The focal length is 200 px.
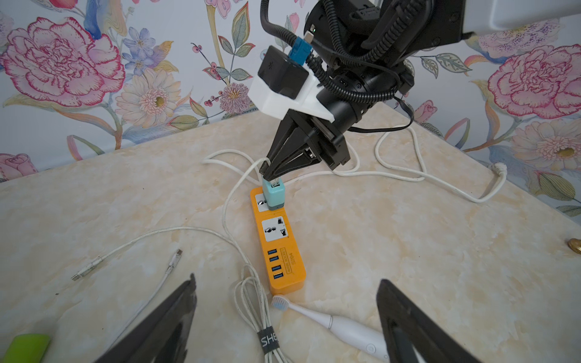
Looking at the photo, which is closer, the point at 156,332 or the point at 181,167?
the point at 156,332

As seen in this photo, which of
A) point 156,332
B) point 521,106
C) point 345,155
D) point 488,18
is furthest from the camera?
point 521,106

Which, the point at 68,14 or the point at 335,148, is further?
the point at 68,14

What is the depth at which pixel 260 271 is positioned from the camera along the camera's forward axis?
0.297 metres

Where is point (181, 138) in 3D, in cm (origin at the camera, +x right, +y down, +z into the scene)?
(-24.9, -8.3, 47.5)

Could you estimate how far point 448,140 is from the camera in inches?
23.13

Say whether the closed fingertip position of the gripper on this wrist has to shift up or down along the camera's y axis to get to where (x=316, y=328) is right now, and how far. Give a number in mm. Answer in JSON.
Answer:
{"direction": "down", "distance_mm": 129}

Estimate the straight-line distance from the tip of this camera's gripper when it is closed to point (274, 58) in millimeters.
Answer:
153

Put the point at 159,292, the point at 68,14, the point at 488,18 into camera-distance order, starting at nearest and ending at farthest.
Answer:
the point at 488,18, the point at 159,292, the point at 68,14

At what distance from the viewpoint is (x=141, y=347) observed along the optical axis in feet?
0.202

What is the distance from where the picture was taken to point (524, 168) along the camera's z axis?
1.550ft

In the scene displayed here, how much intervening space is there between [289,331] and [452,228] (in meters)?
0.322

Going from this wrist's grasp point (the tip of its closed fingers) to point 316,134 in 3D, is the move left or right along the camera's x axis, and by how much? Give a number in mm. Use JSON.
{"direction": "right", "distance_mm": 32}

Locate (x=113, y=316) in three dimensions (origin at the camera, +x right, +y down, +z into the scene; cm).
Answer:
(-21.7, 16.3, 25.3)

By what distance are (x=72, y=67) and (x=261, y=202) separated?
398 mm

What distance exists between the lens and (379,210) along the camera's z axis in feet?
1.238

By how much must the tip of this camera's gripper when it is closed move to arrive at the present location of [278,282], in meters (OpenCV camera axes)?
(-0.011, 0.074, 0.162)

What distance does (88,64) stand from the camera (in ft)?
1.186

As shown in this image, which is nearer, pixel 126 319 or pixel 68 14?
pixel 126 319

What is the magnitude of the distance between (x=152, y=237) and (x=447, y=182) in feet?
1.820

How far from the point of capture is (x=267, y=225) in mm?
308

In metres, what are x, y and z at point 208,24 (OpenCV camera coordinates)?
(-0.164, -0.296, 0.423)

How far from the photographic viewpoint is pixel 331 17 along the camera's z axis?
218mm

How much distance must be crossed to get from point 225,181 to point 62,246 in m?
0.253

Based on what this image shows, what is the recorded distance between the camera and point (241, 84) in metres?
0.539

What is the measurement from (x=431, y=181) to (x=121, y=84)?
2.167 feet

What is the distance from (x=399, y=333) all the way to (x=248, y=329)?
0.229m
